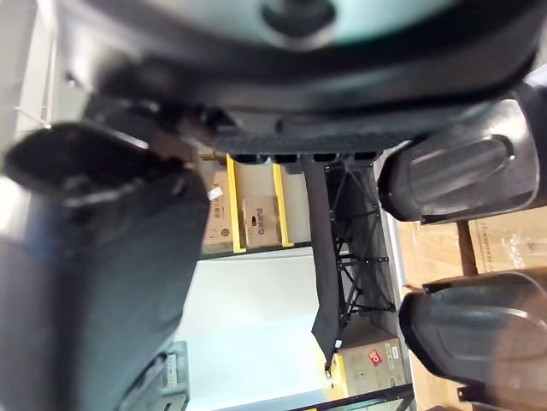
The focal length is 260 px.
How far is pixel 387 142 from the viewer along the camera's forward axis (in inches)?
2.71

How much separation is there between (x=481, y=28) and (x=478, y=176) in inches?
12.77

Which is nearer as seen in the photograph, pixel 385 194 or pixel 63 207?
pixel 63 207

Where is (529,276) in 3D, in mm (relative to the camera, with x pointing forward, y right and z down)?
(251, 245, 64)

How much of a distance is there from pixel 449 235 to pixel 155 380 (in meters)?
0.412

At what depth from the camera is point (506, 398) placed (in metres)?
0.296

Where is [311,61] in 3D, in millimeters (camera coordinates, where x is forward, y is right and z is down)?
(46, 6, -26)

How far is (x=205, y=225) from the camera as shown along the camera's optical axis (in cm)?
6.8

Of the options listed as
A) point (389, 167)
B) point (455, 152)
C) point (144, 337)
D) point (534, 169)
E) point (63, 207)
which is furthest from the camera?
point (389, 167)

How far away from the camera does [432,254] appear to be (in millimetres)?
414

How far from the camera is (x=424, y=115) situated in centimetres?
5.7

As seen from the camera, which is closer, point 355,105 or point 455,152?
point 355,105

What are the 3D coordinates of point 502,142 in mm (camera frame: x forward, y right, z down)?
(272, 236, -73)

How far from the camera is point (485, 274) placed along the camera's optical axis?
308 mm

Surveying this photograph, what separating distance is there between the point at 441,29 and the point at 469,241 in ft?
1.245

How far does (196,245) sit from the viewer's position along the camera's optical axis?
66 millimetres

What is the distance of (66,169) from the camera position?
1.49 inches

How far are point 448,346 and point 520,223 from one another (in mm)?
197

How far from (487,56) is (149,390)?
4.19 inches

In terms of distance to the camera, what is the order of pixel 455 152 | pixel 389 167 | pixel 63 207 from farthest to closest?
pixel 389 167 > pixel 455 152 > pixel 63 207

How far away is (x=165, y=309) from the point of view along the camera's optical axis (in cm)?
6.1

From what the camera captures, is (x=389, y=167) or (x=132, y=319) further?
(x=389, y=167)

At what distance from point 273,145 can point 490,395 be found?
44.4 cm
